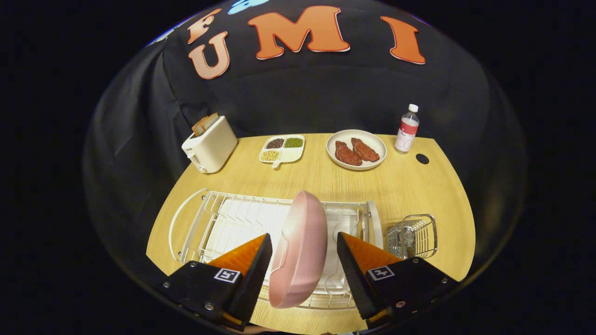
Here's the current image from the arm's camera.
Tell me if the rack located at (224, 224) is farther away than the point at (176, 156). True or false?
false
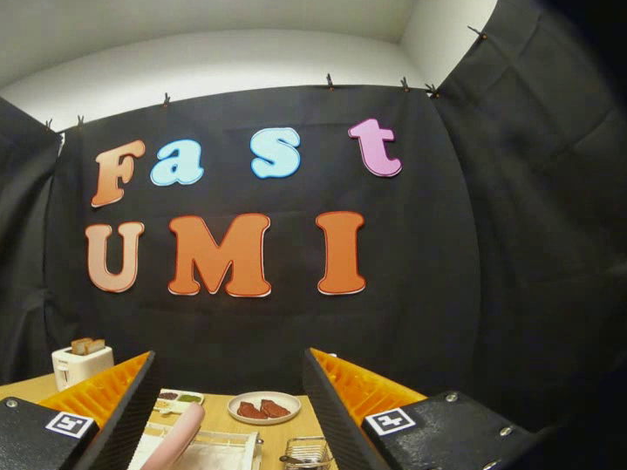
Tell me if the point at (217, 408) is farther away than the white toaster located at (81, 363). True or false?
true
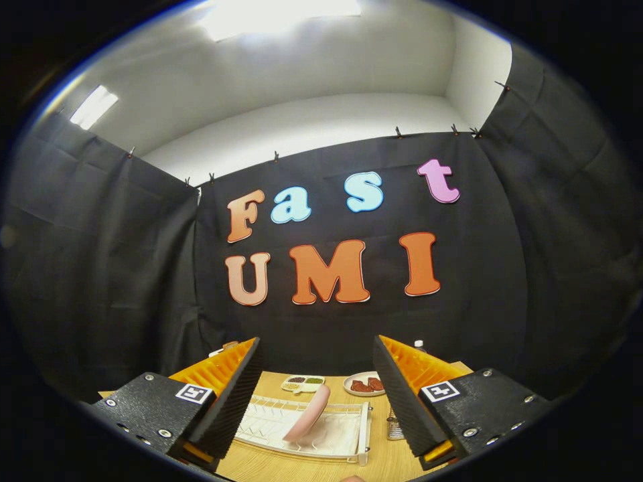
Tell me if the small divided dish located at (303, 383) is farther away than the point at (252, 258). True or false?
false
